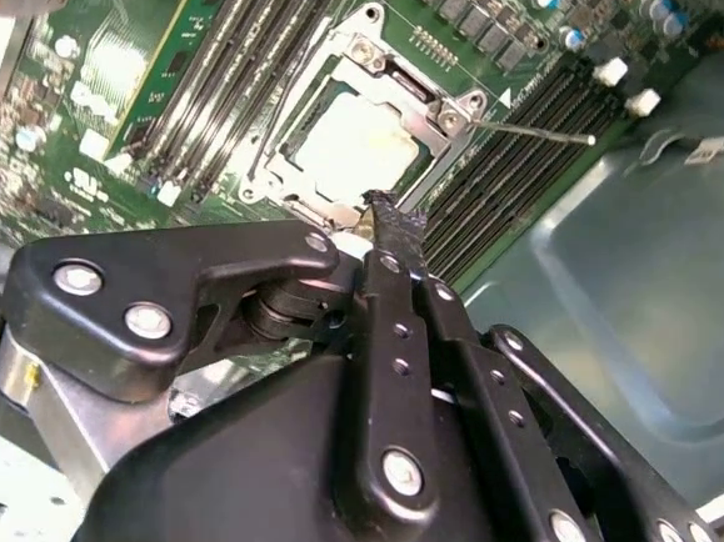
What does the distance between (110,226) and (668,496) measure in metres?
0.239

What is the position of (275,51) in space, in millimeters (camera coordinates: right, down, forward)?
(-35, -88, 196)

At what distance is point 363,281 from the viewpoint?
111mm

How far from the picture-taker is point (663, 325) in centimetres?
16.0

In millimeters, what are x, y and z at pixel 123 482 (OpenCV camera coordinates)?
(-25, 23, 52)

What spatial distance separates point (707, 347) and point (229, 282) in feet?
0.446

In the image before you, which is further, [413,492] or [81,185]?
[81,185]

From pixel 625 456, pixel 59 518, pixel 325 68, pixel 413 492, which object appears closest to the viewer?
pixel 413 492

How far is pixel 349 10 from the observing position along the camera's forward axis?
0.190 m

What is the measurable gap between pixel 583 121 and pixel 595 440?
15.8 centimetres

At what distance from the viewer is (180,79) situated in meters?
0.197

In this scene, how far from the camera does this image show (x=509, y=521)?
0.225ft

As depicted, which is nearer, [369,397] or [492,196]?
[369,397]

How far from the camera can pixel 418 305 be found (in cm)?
12.3

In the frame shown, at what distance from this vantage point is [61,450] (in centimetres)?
6.8

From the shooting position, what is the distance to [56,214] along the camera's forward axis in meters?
0.232

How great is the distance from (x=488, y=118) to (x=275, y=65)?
9.3cm

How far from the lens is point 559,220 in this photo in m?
0.234

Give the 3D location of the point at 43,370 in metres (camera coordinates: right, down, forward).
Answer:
(-0.044, 0.014, 0.067)

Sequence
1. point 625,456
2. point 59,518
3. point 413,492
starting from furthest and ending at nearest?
point 59,518, point 625,456, point 413,492

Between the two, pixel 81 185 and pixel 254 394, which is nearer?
pixel 254 394

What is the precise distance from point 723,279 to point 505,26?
12.0 cm

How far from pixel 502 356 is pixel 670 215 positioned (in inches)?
4.72
